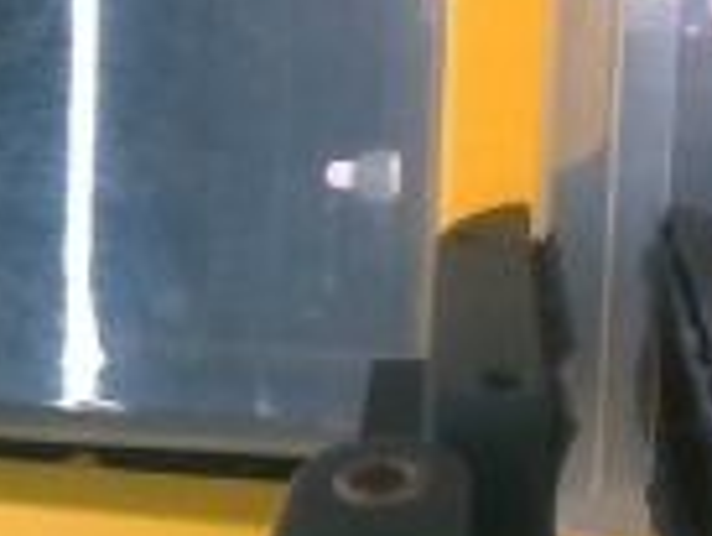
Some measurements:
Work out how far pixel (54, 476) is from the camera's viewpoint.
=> 0.116 metres
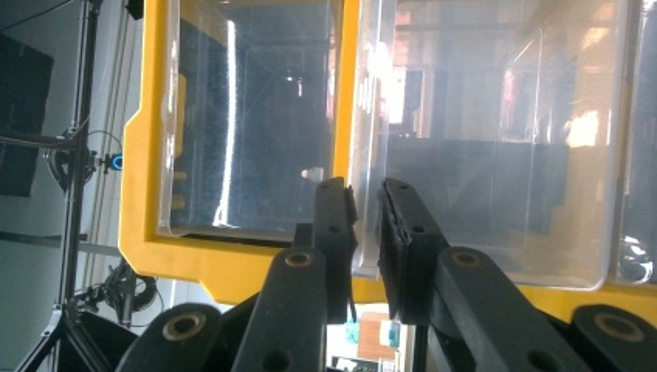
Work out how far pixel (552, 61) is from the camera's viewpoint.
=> 0.127 metres
